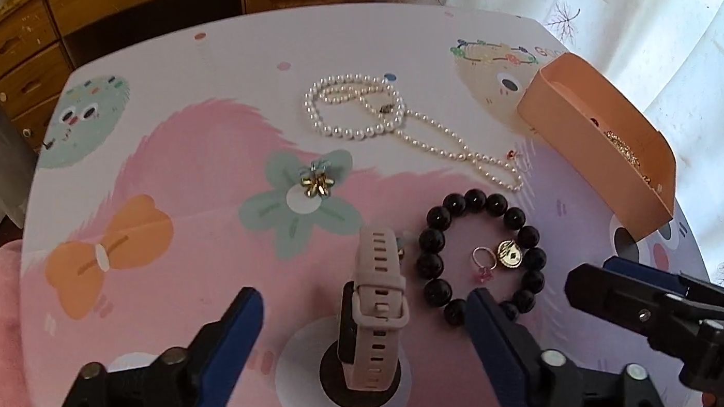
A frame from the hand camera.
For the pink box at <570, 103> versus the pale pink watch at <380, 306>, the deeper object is the pink box.
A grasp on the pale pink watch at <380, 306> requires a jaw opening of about 20 mm.
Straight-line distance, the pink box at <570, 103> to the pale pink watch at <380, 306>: 225 mm.
